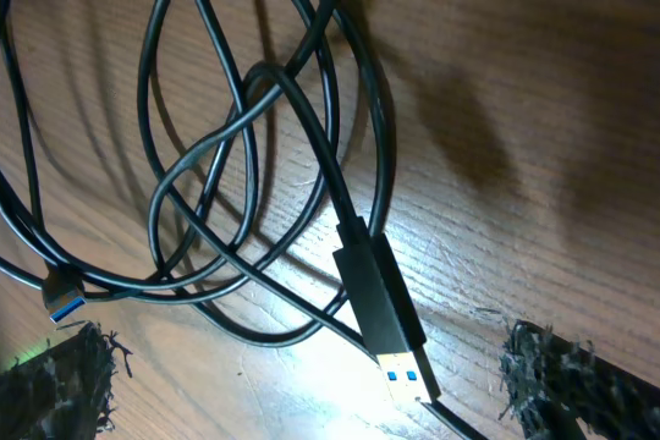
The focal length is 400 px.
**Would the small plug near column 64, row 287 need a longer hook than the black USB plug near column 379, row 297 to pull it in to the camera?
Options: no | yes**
yes

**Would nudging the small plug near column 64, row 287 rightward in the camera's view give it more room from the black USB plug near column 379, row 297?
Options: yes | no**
no

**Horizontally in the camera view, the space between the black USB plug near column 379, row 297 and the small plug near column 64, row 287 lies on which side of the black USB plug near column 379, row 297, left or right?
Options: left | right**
left

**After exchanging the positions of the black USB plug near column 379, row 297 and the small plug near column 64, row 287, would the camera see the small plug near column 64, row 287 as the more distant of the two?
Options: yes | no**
no

